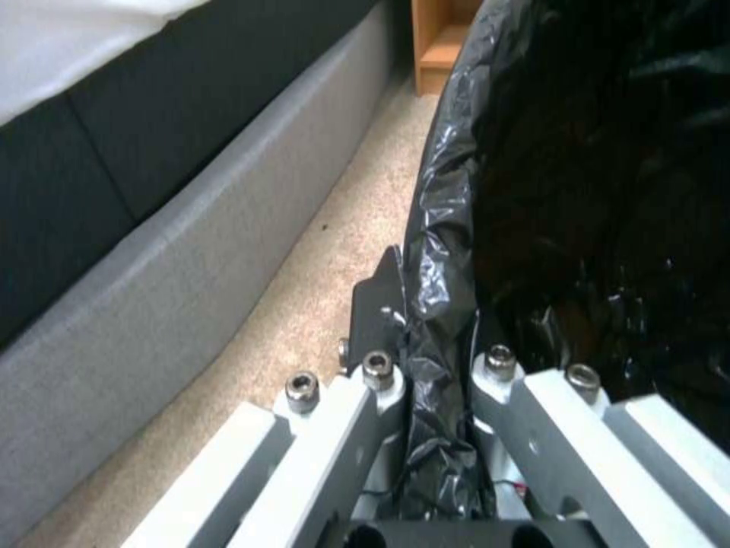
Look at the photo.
Query: Is point (339, 136) more remote from the camera than point (19, 153)? (yes/no)
Result: yes
Query: How far off is point (300, 476) from point (20, 136)? Tell me briefly.
Result: 38.9 cm
Query: Let me know the depth of point (115, 522). Tell me briefly.
Result: That's 42.4 cm.
Query: Depth reading at point (118, 375)? Tell me briefly.
Result: Close to 43.3 cm.
Query: I'd like to know the distance between point (19, 153) and point (118, 375). Tell me briefly.
Result: Looks like 20.6 cm.
